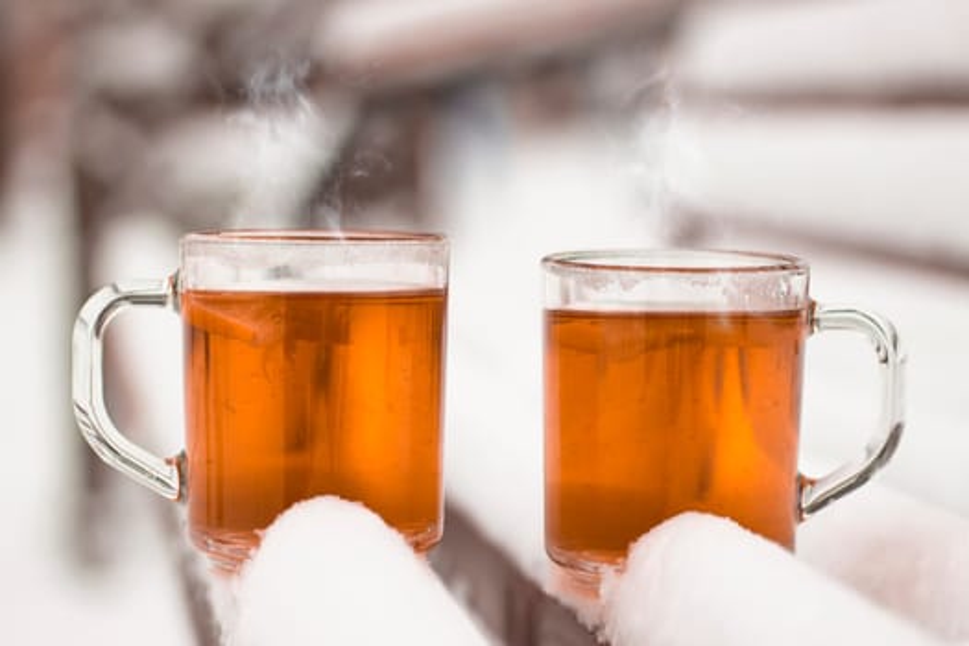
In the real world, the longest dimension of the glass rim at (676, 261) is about 80 mm.
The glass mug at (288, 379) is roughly 107 mm across.
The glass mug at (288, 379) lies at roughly 581 mm from the camera.
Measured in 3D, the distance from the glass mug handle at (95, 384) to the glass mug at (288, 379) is 78 mm.
